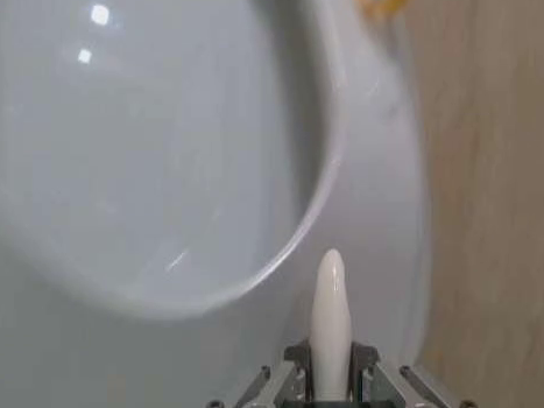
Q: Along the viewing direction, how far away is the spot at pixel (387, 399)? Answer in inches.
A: 5.4
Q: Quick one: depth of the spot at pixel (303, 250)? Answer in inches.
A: 8.4
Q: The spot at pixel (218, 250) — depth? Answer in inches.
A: 10.3
